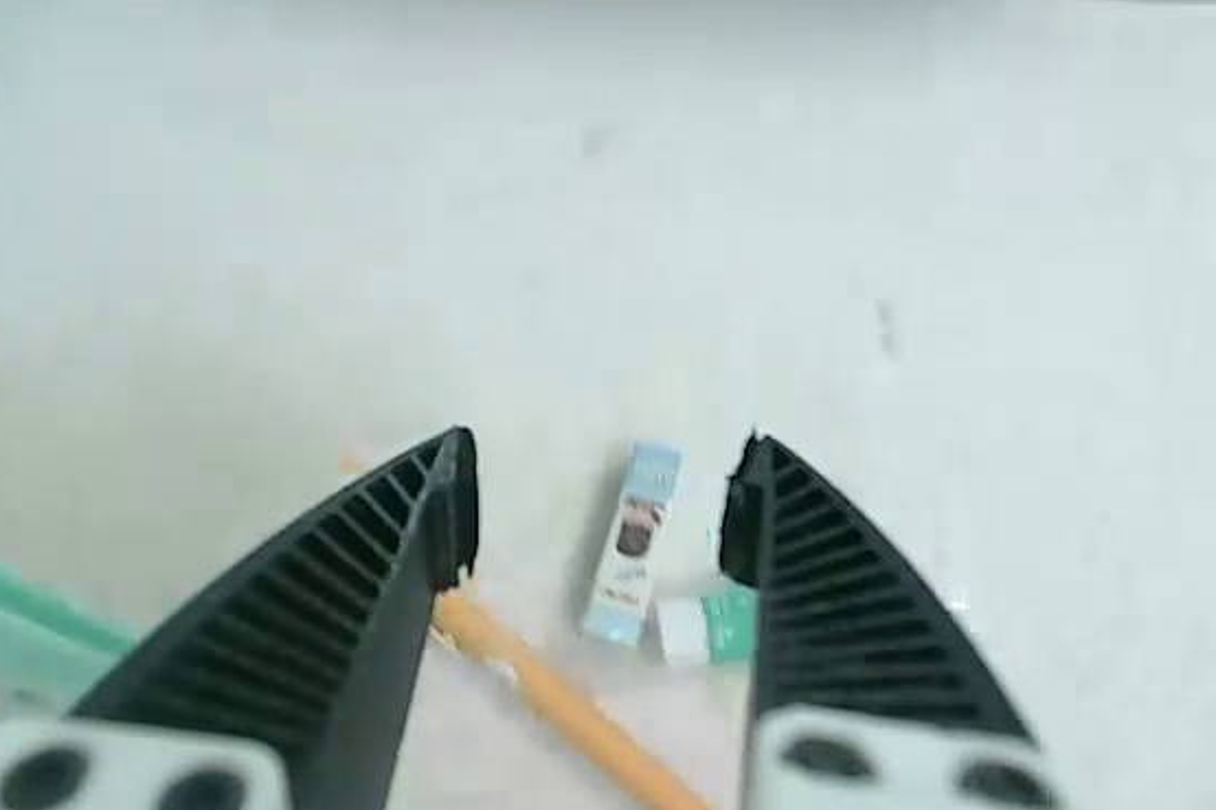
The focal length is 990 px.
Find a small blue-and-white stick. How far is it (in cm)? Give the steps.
Position in the image: (635, 565)
Endpoints: (608, 639), (662, 446)
Span in pixels = sqrt((662 - 608)^2 + (639 - 446)^2) = 200 px
Physical span ≈ 6.2 cm
Depth = focal length * physical span / span in pixels = 990 * 6.2 / 200 = 30.7 cm
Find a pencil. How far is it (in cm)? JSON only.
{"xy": [569, 714], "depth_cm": 28.4}
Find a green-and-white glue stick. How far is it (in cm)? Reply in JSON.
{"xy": [694, 624], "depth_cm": 29.5}
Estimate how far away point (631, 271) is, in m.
0.371
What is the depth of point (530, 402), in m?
0.346
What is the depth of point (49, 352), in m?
0.386
